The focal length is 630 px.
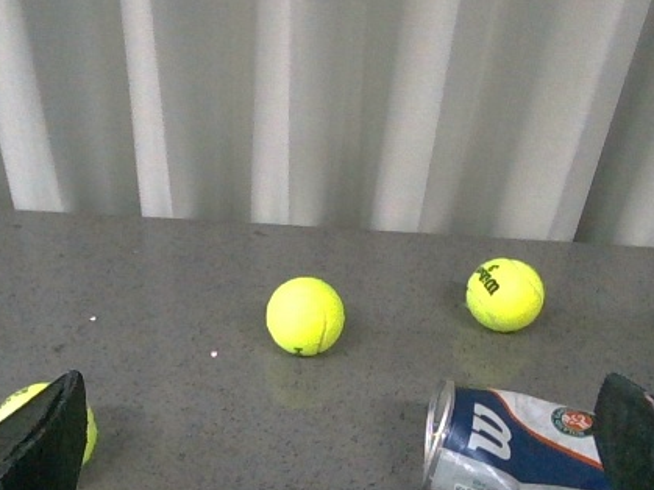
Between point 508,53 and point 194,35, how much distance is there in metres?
0.332

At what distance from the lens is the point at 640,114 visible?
725 millimetres

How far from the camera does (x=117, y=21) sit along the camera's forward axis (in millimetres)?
640

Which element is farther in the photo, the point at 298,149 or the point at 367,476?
the point at 298,149

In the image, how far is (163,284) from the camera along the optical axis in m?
0.622

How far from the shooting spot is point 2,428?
0.262 feet

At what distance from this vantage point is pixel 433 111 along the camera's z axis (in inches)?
26.97

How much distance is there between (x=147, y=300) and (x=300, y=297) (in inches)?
6.69

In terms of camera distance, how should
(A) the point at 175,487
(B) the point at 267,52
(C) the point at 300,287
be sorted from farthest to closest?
1. (B) the point at 267,52
2. (C) the point at 300,287
3. (A) the point at 175,487

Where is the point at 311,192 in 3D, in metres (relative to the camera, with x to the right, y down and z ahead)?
(-0.019, -0.061, 0.735)

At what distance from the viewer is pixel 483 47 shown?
2.206 feet

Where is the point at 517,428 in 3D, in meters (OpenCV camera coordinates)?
(0.122, 0.119, 0.407)

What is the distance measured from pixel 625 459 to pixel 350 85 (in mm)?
628

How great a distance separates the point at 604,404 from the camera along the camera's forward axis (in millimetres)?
101

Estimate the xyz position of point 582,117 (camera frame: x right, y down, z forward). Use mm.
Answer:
(272, -135, 690)

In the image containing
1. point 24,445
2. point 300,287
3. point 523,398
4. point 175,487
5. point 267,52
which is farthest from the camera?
point 267,52

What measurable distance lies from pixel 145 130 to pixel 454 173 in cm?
35.5

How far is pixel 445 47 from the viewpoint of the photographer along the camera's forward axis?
653 mm

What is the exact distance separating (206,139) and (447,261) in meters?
0.307

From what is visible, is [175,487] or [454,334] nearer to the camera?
[175,487]

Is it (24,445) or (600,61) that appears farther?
(600,61)

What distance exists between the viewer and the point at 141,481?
0.409 metres

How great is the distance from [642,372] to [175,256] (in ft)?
1.541
